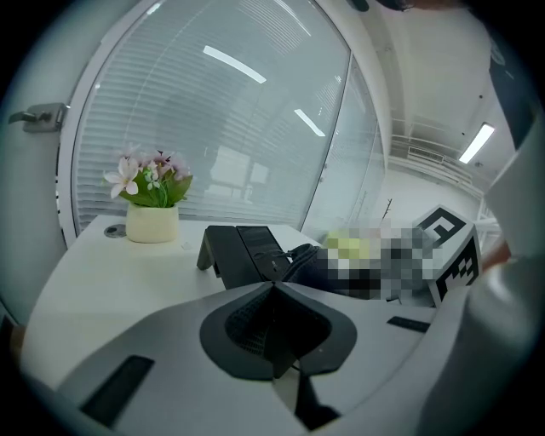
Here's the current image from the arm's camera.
Input: If I'm looking through this camera, how far away is point (229, 180)? No need to be exact.
Output: The depth is 46 centimeters.
Input: how far is it point (205, 172) to point (369, 197)
No need to be exact.
Output: approx 235 centimeters
Input: Given point (327, 114) and point (266, 160), return the one closer to the camera.
Output: Going with point (266, 160).
Input: how far away is point (205, 172) from the camera in this shot
No need to be exact.
Output: Point (205, 172) sits about 40 centimeters away.
Input: In three-dimensional space, how far apart are point (229, 180) and point (266, 160)? No need to be exact.
Output: Around 19 centimeters.
